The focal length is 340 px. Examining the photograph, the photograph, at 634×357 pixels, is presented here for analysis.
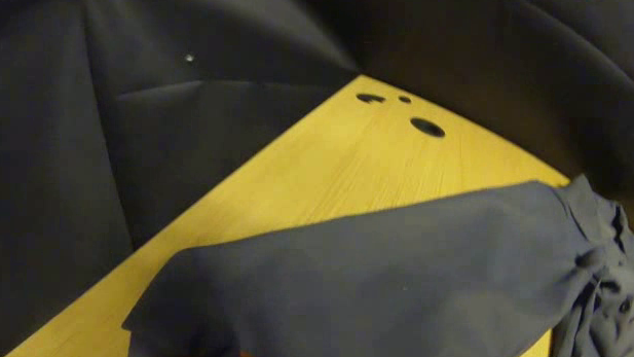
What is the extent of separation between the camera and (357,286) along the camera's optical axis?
7.58 inches

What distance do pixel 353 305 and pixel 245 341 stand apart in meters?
0.069

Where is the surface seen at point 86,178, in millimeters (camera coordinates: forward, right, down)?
(456, -383, -10)

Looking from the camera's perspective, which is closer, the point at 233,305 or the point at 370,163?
the point at 233,305

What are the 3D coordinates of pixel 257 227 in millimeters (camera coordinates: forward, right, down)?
(235, -43, 41)

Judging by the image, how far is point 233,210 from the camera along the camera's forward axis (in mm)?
247

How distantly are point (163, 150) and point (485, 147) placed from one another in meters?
0.542

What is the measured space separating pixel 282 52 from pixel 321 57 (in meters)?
0.067

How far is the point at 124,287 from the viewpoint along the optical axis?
159 millimetres

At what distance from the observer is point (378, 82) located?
0.585 m

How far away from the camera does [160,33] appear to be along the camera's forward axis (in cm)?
42.8

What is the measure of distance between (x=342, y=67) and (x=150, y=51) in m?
0.321

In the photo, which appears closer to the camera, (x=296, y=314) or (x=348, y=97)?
(x=296, y=314)

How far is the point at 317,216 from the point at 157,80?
394 mm

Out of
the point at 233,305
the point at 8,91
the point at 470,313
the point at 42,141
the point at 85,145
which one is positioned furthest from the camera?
the point at 85,145

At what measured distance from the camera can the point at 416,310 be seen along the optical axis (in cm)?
18.4

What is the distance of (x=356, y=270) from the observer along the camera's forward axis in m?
0.204

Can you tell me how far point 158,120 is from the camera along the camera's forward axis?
1.661ft

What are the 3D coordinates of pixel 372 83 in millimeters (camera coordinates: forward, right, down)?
(574, 108, -193)

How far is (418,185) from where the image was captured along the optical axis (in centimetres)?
32.9

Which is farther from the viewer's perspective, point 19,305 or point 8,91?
point 19,305

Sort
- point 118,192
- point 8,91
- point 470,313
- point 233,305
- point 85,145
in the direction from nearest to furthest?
point 233,305 → point 470,313 → point 8,91 → point 85,145 → point 118,192

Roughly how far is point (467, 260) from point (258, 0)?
1.595ft
